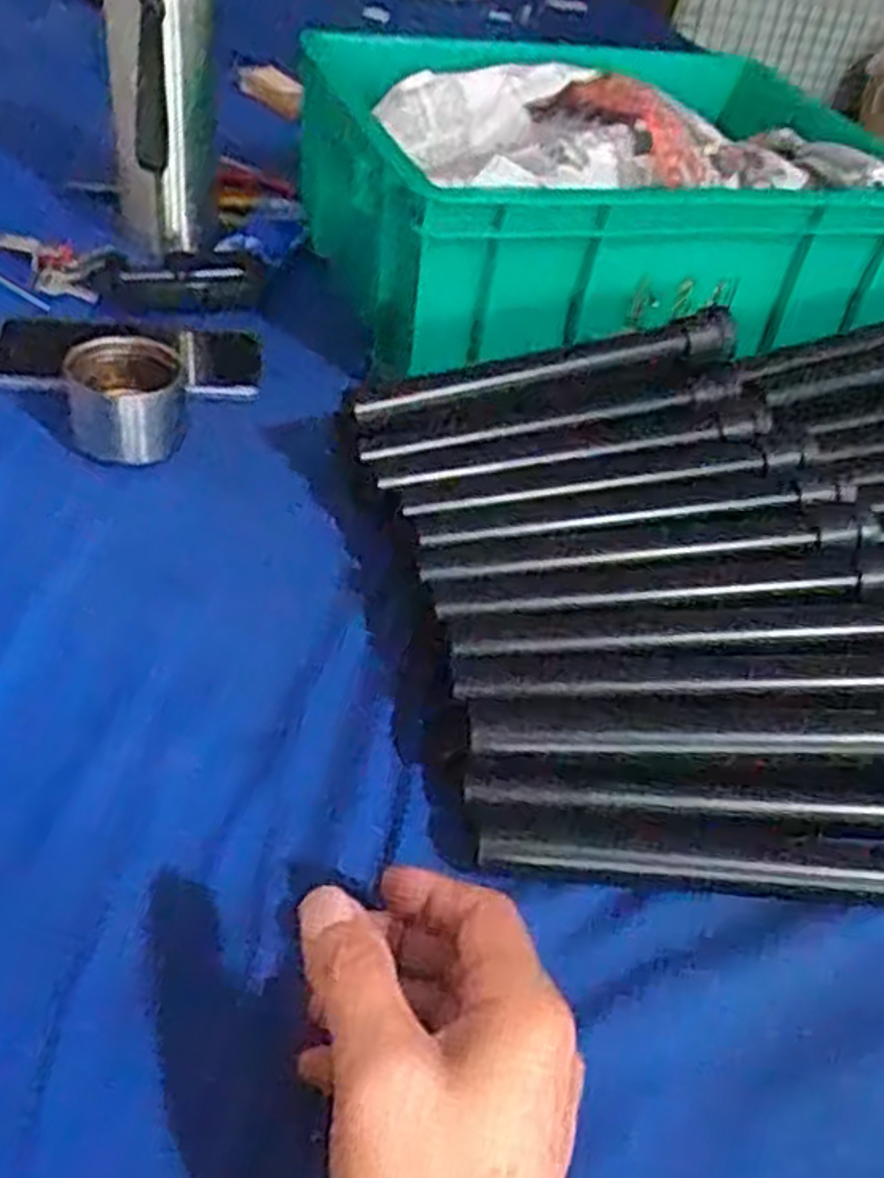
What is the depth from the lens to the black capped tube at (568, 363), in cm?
60.2
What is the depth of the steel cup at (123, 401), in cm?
58.5
